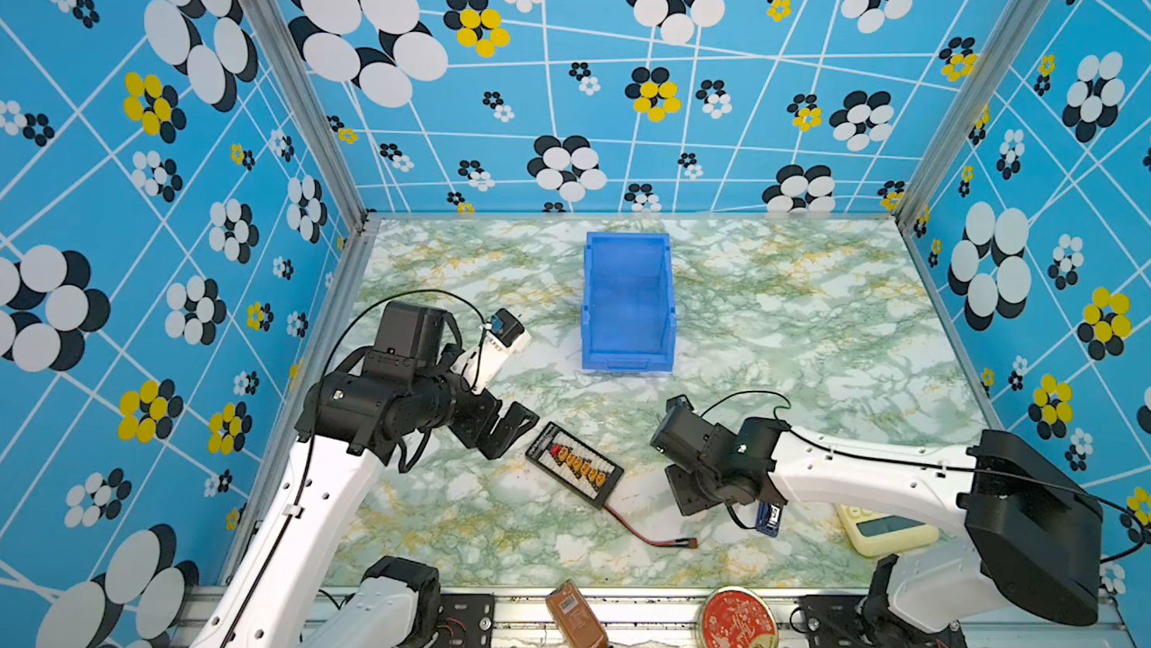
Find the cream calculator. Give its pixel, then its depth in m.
(871, 531), 0.801 m
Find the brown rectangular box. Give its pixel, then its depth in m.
(577, 625), 0.715 m
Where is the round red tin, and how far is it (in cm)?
(737, 632), 71.4 cm
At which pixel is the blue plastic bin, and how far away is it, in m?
(629, 297), 1.095 m
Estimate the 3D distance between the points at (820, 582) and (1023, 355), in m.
0.500
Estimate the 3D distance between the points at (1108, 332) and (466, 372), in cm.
84.8
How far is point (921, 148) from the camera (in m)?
1.136
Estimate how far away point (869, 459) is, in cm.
51.8
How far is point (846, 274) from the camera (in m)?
1.126
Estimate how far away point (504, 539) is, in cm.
82.5
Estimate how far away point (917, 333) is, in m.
1.038
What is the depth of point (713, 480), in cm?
67.5
